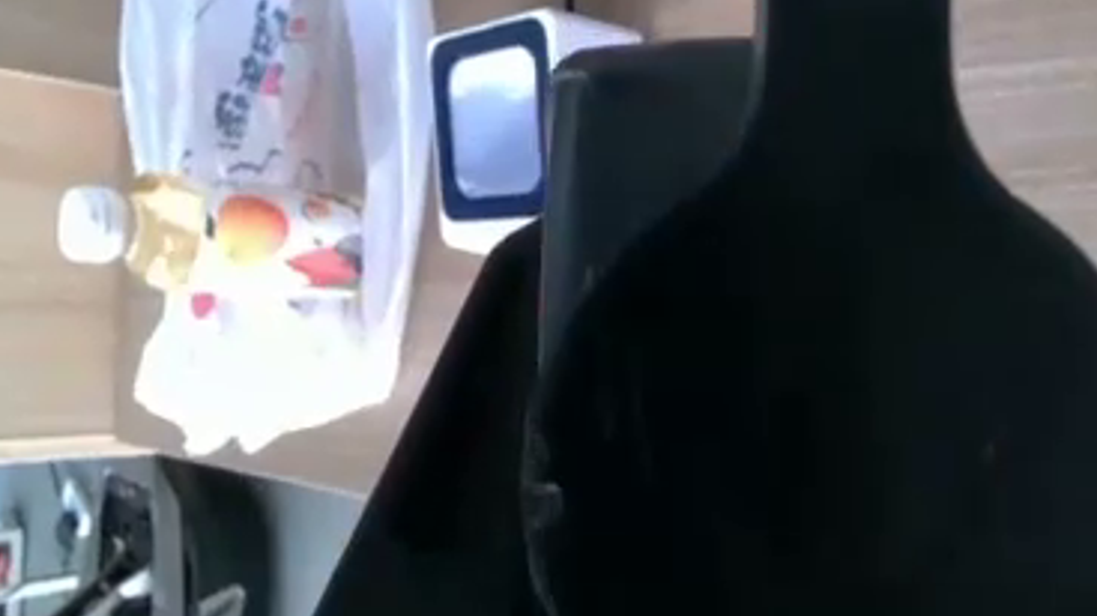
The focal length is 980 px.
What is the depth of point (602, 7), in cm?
49.6
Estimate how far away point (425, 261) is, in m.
0.580
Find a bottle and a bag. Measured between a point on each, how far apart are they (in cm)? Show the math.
Bottle: pixel (249, 243), depth ≈ 54.9 cm
Bag: pixel (276, 10), depth ≈ 60.9 cm
Gap in the image plane ≈ 15.0 cm
Depth gap = 60.9 - 54.9 = 6.0 cm
Distance = √(gap in the image plane² + depth gap²) = √(15.0² + 6.0²) = 16.2 cm
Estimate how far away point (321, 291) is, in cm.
59.6
